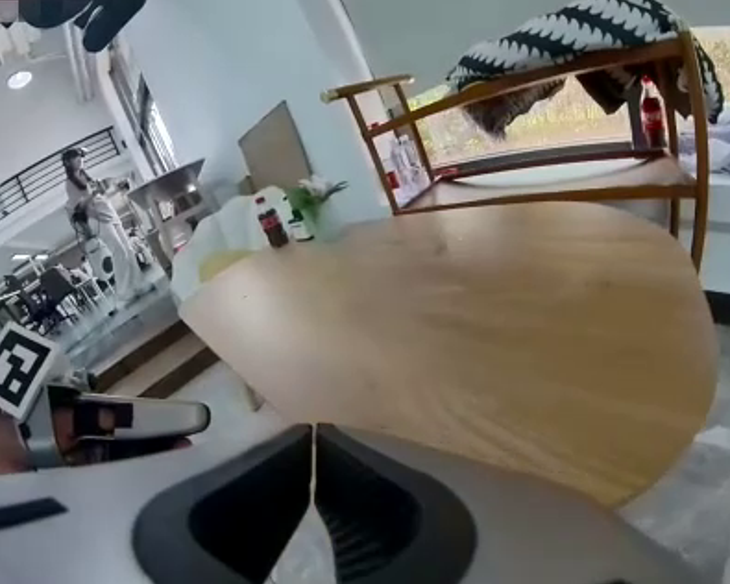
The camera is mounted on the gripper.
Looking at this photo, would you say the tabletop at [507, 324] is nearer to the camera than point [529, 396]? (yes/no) No
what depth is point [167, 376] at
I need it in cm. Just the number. 108.4
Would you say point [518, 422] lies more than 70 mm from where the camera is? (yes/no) Yes
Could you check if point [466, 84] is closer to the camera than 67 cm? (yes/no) Yes
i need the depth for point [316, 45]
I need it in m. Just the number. 0.852
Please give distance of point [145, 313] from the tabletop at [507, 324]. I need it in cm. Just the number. 203.5
